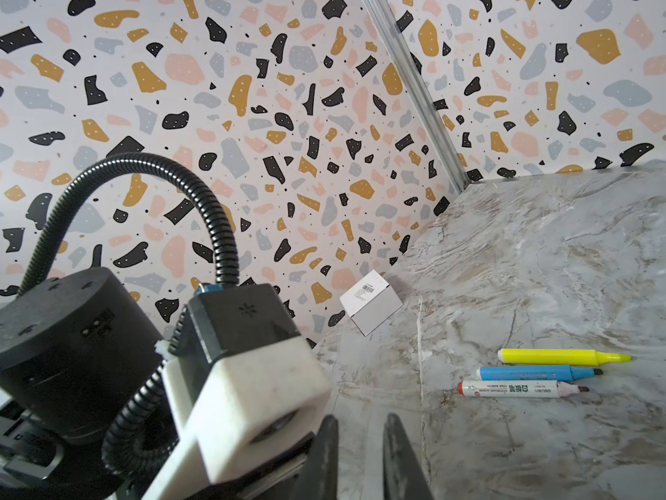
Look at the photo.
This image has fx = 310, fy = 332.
Between point (x=434, y=15) and point (x=600, y=167), which is nearer the lens? Point (x=600, y=167) is closest.
If I drew a straight line from point (x=113, y=419) to point (x=44, y=390), how long would it be, in m? The distance is about 0.03 meters.
Need depth of point (x=44, y=390) from the camera. I need it in m. Estimated at 0.14 meters.
Guess how far point (x=322, y=296) is from the lens. I need it in m. It's roughly 0.73 meters from the lens.
When you look at this photo, can you tell me which of the two, point (x=441, y=475) or point (x=101, y=428), is positioned farther away from the camera that took it? Point (x=441, y=475).
What's the distance to point (x=113, y=419) from the camera position, in m? Maybe 0.16 meters.
